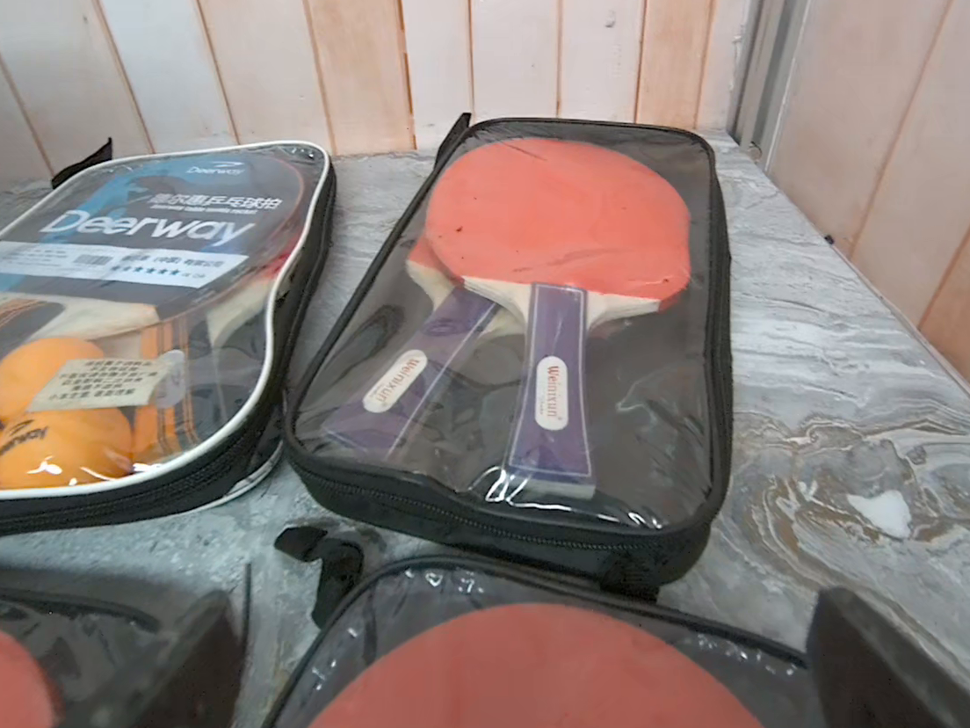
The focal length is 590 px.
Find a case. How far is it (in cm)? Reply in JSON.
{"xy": [509, 411], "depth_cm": 22.6}
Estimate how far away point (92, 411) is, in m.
0.216
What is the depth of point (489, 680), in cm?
15.8
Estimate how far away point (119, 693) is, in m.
0.067
